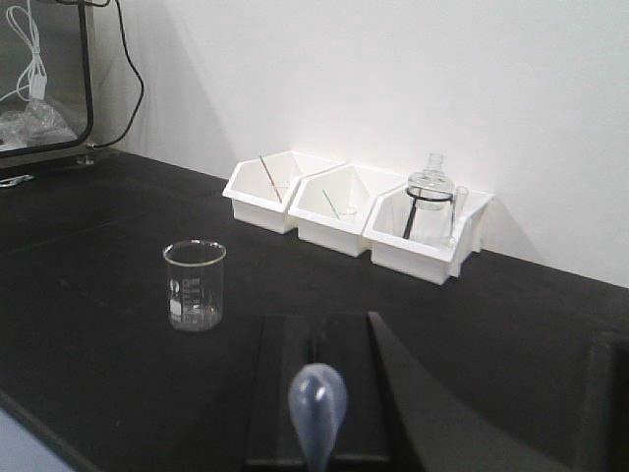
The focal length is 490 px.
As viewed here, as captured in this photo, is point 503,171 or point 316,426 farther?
point 503,171

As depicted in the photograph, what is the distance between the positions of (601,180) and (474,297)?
0.31 m

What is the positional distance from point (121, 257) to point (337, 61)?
58.9cm

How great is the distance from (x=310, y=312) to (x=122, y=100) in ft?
3.38

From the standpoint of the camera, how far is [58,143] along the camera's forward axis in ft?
4.06

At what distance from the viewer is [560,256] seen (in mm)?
895

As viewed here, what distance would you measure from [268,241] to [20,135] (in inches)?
28.47

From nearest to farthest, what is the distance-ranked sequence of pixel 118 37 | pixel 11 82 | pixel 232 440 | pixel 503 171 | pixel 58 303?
pixel 232 440
pixel 58 303
pixel 503 171
pixel 11 82
pixel 118 37

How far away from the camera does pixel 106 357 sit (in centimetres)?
57.5

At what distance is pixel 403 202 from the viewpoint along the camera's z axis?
35.52 inches

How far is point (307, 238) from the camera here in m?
0.94

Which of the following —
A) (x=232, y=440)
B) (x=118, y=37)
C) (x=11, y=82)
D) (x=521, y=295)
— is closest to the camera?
(x=232, y=440)

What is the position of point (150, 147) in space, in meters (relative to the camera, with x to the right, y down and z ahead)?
(-0.473, -0.216, 1.407)

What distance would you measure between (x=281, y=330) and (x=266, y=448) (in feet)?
0.12

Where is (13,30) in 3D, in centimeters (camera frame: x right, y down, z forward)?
(-69.0, -43.8, 111.6)

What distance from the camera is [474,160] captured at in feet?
3.07

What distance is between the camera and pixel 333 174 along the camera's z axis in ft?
3.30

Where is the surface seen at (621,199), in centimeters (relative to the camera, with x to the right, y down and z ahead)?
(51.5, -3.8, 82.0)

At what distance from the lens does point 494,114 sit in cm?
89.5

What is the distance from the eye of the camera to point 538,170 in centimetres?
87.9

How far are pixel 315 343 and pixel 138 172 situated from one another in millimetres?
1286

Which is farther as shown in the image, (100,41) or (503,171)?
(100,41)

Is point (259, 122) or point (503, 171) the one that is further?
point (259, 122)
